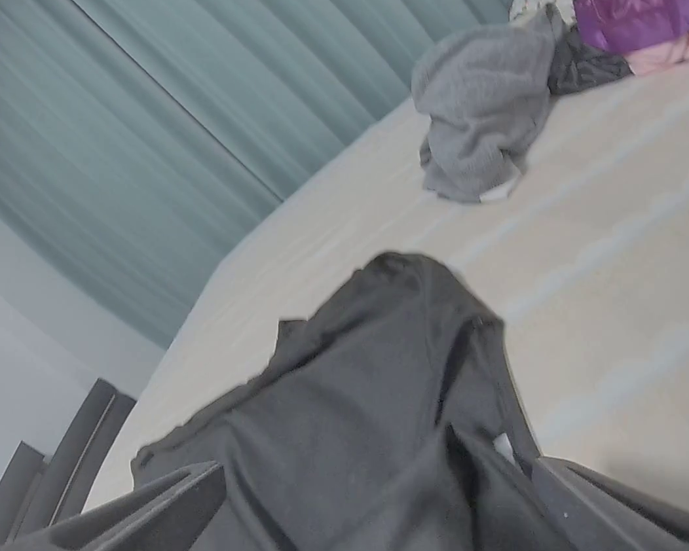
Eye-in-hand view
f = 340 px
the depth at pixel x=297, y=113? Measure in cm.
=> ~141.9 centimeters.
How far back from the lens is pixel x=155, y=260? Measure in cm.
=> ~195.0 centimeters.
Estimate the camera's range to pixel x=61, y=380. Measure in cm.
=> ~190.2 centimeters.
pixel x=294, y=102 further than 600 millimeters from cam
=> Yep.
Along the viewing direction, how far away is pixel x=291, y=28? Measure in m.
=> ~1.216 meters.
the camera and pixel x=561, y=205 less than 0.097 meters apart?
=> Nope.
